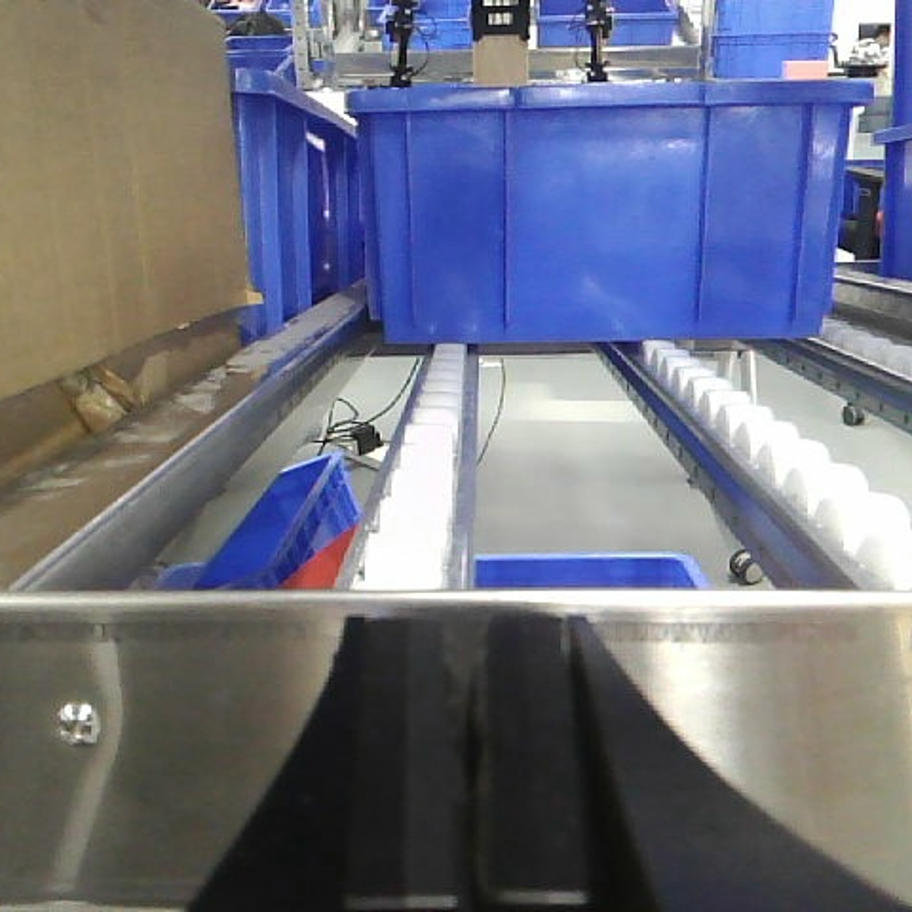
Input: If someone blew on the blue bin at (603, 198) from the side facing away from the middle of the photo, which way would it drift in the image, right or left?
Output: left
Input: Which image half, left or right, should the arm drop a lid in so it shares a side with the blue bin at (603, 198)?
Output: right
